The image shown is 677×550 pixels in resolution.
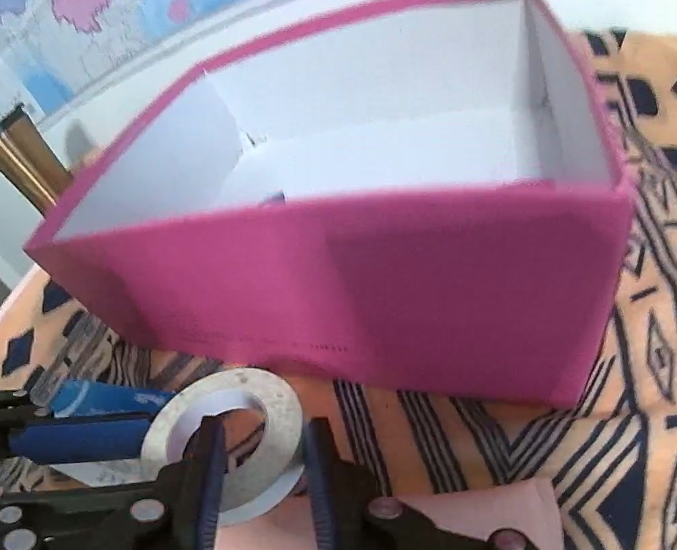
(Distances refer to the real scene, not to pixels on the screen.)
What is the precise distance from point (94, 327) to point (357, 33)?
317 millimetres

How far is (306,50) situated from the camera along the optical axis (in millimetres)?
304

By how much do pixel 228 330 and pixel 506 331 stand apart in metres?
0.122

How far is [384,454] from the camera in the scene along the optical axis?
0.158m

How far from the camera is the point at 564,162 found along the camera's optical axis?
226mm

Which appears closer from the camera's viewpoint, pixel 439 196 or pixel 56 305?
pixel 439 196

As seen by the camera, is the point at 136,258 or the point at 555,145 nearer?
the point at 136,258

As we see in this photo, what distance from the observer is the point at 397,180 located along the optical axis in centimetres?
28.3

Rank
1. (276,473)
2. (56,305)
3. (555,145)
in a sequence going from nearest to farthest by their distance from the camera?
(276,473)
(555,145)
(56,305)

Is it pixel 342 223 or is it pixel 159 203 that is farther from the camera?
pixel 159 203

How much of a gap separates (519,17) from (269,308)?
0.836ft

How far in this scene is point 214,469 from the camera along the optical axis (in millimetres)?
87

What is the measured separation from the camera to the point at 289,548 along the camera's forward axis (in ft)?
0.388

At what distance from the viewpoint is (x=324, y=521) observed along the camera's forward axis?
0.247 ft

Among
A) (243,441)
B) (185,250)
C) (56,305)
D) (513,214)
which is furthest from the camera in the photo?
(56,305)

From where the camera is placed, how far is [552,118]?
263 mm

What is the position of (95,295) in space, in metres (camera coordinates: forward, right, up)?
(0.218, -0.141, -0.009)

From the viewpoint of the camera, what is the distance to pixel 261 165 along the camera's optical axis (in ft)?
1.224

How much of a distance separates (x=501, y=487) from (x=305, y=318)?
3.73 inches

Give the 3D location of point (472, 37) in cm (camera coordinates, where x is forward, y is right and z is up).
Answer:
(25.6, 10.1, 16.9)

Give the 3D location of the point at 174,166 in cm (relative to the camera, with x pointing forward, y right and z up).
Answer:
(32.4, -13.2, 9.3)

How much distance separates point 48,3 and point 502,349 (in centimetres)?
61.4
